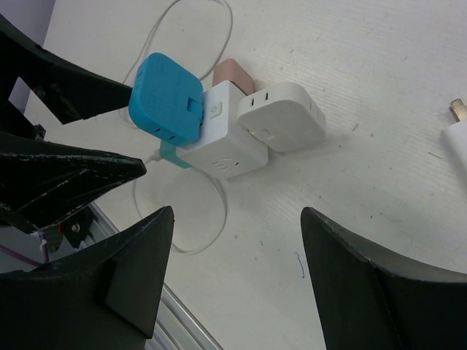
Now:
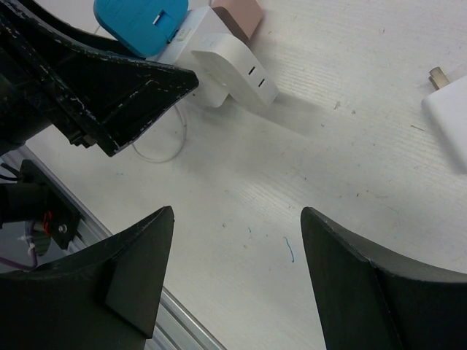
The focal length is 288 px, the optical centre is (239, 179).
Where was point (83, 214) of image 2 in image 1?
[97, 216]
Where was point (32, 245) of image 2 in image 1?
[44, 241]
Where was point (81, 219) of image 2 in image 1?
[94, 220]
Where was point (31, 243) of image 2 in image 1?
[43, 240]
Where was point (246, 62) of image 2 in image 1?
moved
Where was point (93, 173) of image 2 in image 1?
hidden
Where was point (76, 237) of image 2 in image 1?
[88, 236]
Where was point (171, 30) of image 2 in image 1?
moved
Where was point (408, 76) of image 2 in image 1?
[428, 104]
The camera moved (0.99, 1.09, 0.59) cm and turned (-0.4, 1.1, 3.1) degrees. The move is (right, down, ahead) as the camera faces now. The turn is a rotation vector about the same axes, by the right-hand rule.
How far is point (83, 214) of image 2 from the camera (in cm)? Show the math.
Same point in image 1: (97, 216)
Lens distortion: small
With the camera's turn undone = (97, 216) rotated by (0.4, -1.1, -3.1) degrees = (92, 222)
Shift in x = 92 - 83 = 9 px, too small to triangulate
Depth by eye ≈ 43.9 cm
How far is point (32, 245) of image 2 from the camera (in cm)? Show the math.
Same point in image 1: (44, 241)
Lens distortion: small
With the camera's turn undone = (44, 241) rotated by (0.4, -1.1, -3.1) degrees = (40, 250)
Shift in x = 40 - 32 = 8 px, too small to triangulate
Depth by eye ≈ 50.9 cm
